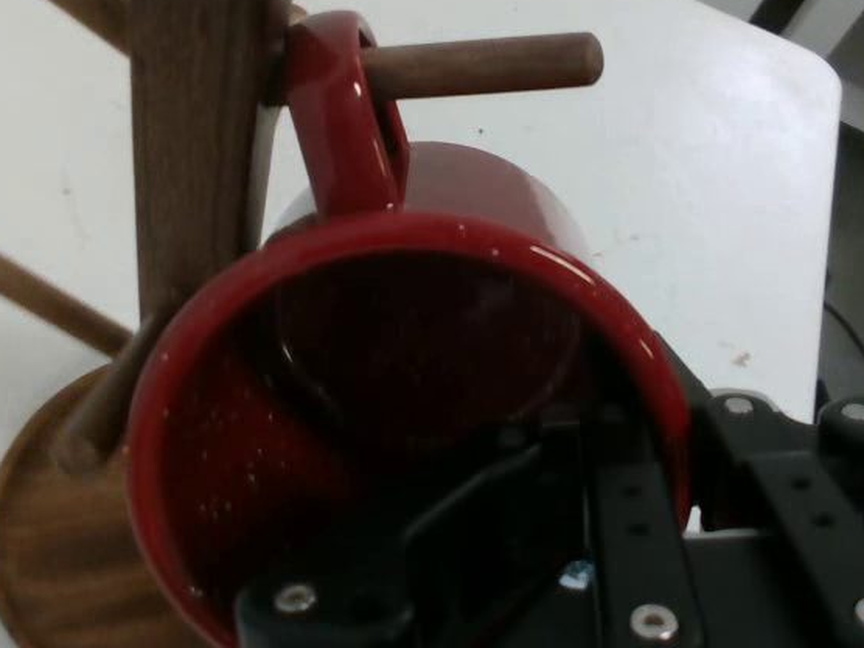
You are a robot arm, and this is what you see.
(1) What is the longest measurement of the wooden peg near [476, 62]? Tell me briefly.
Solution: The estimate for the length of the wooden peg near [476, 62] is 0.040 m.
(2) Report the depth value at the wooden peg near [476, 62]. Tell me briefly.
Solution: The distance from the camera to the wooden peg near [476, 62] is 0.156 m.
